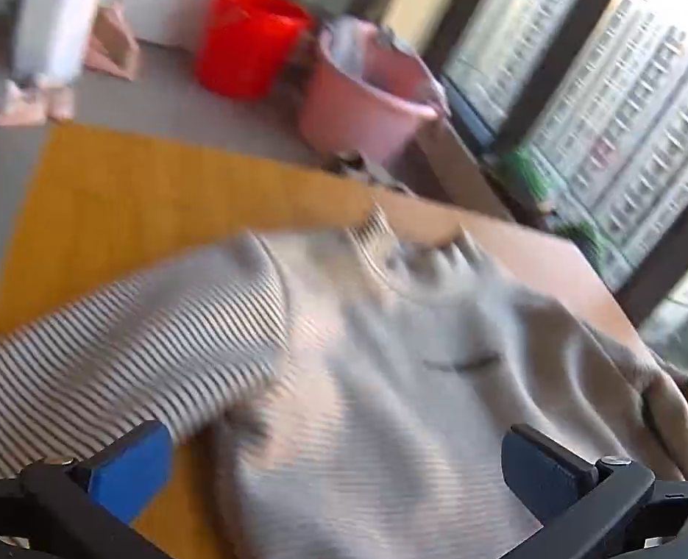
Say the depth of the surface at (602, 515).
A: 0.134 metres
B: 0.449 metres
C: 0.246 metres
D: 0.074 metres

D

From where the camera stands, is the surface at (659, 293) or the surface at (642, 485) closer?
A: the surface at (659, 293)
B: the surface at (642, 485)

B

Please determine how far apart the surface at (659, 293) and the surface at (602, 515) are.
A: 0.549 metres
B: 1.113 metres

B

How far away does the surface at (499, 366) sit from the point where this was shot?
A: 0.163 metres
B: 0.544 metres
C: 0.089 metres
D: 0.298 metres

D

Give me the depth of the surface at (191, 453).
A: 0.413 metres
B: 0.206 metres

B

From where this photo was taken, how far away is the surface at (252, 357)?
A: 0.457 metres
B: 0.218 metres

B

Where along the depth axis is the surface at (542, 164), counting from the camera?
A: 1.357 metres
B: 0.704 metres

A

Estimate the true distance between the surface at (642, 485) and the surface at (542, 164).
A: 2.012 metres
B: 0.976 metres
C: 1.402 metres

C

